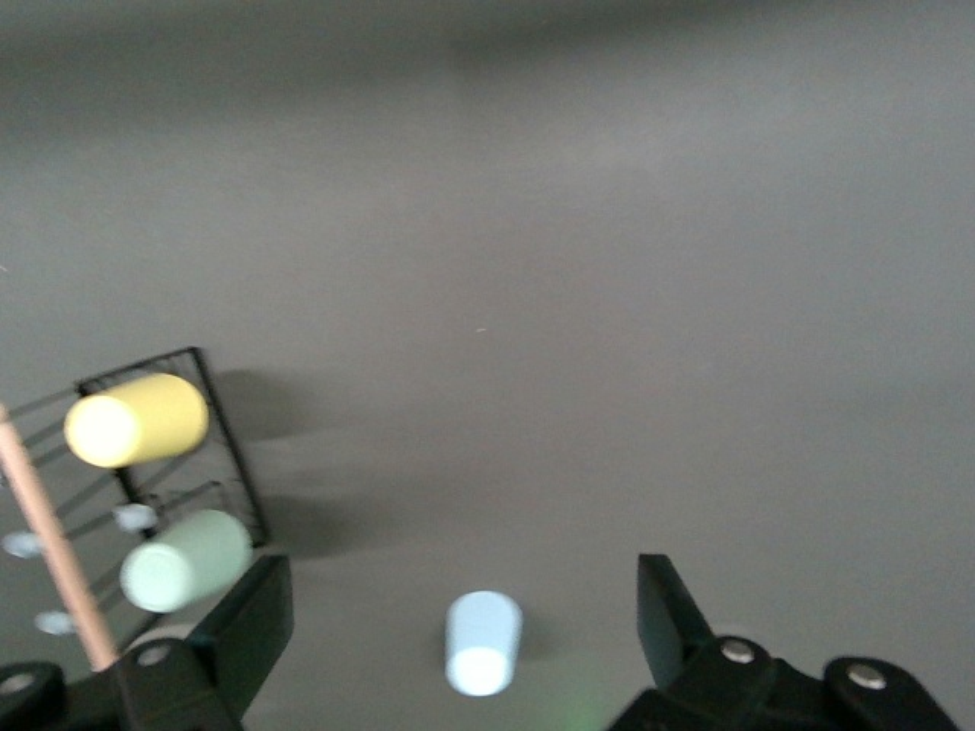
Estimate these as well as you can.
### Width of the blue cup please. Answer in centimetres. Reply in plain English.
Probably around 7.9 cm.

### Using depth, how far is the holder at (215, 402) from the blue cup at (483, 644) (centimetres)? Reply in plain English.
Somewhere around 36.5 cm.

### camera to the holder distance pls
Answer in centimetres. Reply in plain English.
Somewhere near 60.7 cm.

